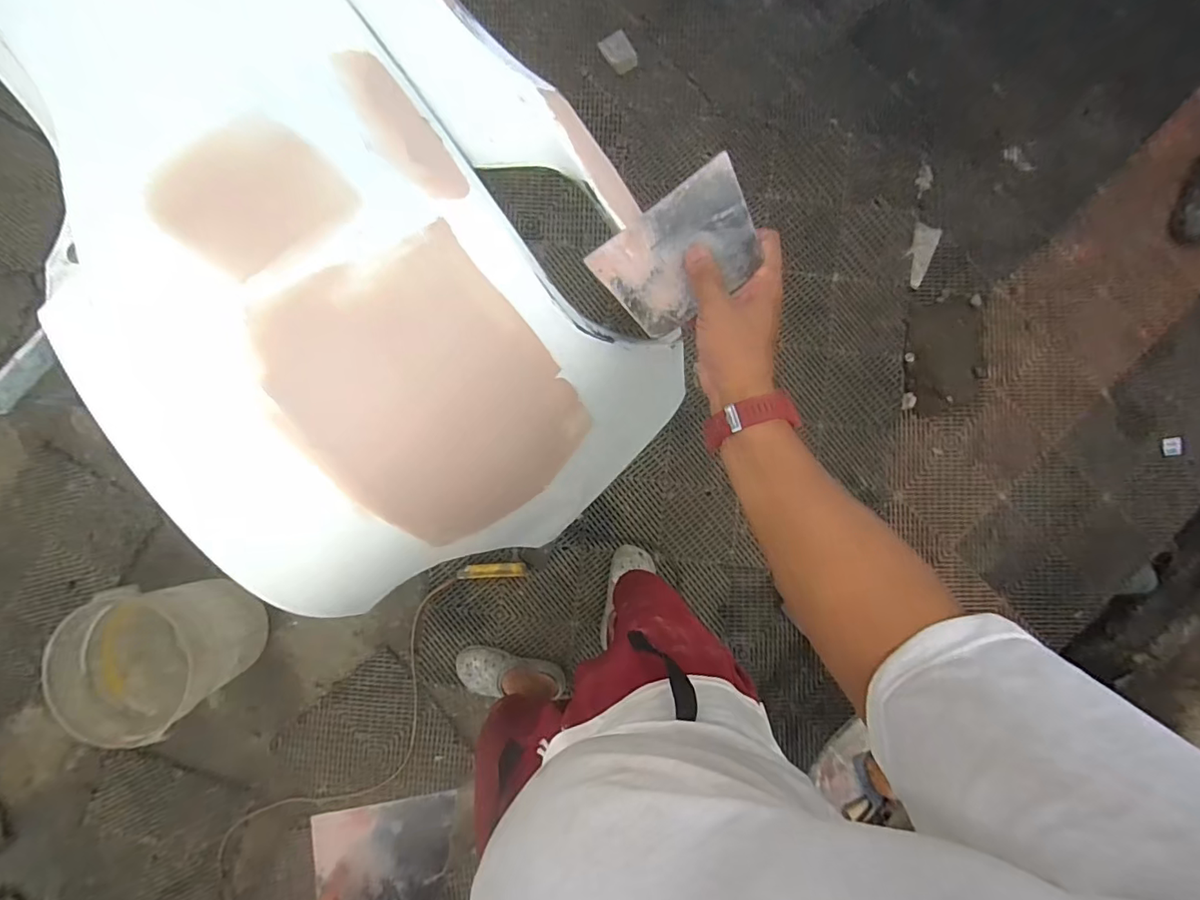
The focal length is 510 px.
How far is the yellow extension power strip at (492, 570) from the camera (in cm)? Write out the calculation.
Endpoints: (457, 572), (527, 569)
Real span ≈ 18.6 cm
Span in the image = √((527 − 457)² + (572 − 569)²) = 70 px
Distance from the camera = focal length × real span / span in the image = 510 × 18.6 / 70 = 135.5 cm
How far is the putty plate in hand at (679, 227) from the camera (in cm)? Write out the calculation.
Endpoints: (600, 282), (737, 176)
Real span ≈ 15.3 cm
Span in the image = √((737 − 600)² + (282 − 176)²) = 173 px
Distance from the camera = focal length × real span / span in the image = 510 × 15.3 / 173 = 45.1 cm
